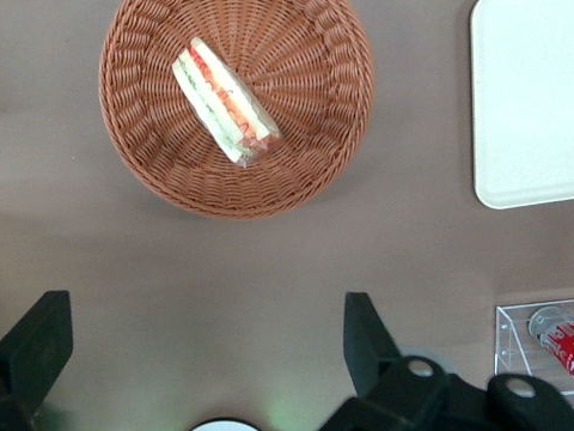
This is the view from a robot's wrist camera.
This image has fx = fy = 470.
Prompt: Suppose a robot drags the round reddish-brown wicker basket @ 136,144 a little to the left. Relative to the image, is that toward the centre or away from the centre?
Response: away from the centre

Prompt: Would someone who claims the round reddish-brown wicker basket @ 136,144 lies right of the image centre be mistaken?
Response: yes

